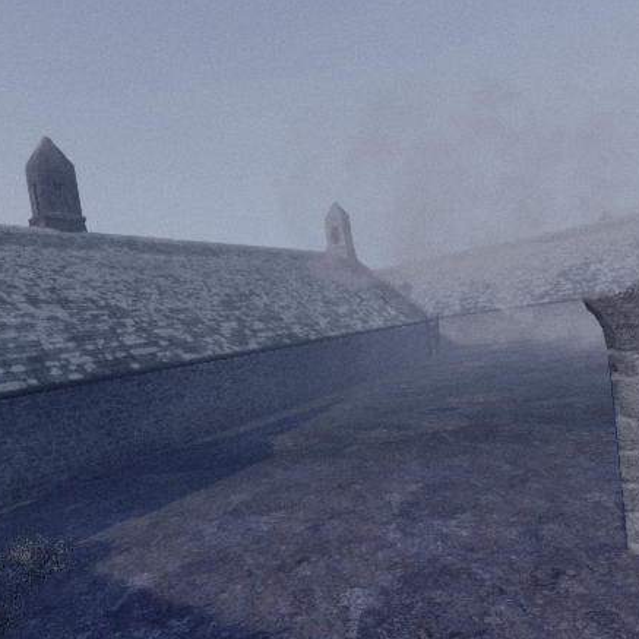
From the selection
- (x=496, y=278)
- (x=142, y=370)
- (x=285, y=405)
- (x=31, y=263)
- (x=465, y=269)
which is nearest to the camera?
(x=142, y=370)

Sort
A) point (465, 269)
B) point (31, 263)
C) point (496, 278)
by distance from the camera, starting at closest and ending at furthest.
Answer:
point (31, 263) < point (496, 278) < point (465, 269)

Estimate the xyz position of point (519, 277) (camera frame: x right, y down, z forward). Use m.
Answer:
(17.49, -3.53, 43.24)

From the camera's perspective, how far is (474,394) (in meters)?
18.5

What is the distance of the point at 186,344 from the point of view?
1700 cm

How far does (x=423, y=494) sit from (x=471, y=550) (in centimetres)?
226

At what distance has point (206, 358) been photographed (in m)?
16.9

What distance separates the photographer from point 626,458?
599 centimetres

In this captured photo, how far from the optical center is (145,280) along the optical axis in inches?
789

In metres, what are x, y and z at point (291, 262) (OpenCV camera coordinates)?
(-1.92, -3.64, 31.18)

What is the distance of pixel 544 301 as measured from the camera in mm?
39670

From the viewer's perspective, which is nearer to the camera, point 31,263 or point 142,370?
point 142,370

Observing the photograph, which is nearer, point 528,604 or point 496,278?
point 528,604

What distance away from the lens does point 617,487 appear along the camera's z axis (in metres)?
8.12

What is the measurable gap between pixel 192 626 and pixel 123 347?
11.3 meters

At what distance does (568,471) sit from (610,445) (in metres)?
2.01

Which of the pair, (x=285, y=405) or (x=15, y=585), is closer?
(x=15, y=585)

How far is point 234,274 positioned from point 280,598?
20.7m

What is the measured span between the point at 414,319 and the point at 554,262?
56.1 feet

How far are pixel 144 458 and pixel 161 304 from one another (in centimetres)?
675

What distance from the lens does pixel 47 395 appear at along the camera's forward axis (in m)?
12.2

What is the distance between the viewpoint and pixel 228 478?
1115 centimetres

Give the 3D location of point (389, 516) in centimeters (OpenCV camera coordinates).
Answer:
(119, 342, 790)
